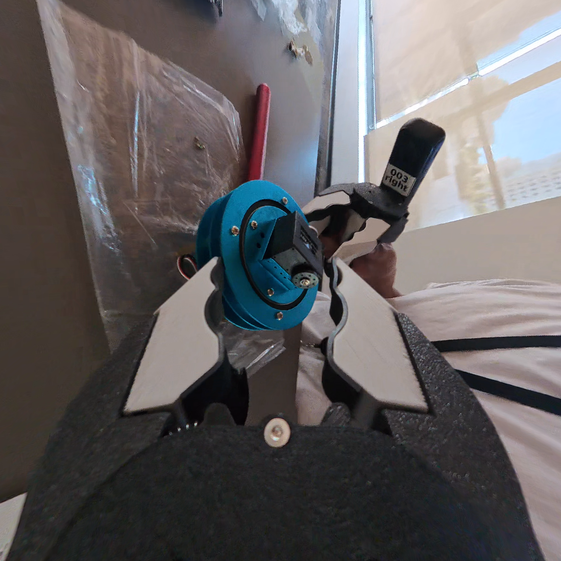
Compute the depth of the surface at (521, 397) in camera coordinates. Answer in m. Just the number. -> 0.206
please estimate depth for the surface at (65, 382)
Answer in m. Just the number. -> 0.138
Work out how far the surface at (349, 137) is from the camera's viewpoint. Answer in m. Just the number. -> 2.318
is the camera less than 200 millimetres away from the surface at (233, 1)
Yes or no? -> no
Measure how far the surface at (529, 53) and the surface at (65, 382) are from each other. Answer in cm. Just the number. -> 291.3
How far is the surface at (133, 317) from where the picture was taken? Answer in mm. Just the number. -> 170
